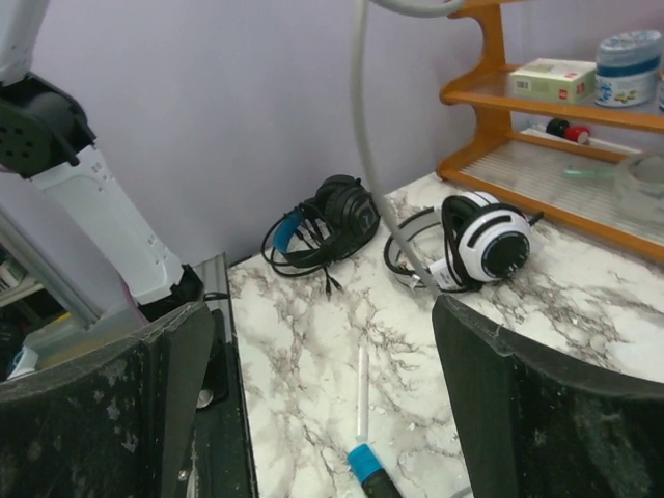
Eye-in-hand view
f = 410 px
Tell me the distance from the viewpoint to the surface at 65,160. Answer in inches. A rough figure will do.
Its depth is about 17in.
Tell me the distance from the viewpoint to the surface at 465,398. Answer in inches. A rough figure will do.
Its depth is about 4in.
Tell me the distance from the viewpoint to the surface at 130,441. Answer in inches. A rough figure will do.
Its depth is about 4in.
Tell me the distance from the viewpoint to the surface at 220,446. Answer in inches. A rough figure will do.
Its depth is about 19in.
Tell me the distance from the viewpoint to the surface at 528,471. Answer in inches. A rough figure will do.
Its depth is about 3in.
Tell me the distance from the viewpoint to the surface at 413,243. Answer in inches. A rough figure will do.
Its depth is about 27in.
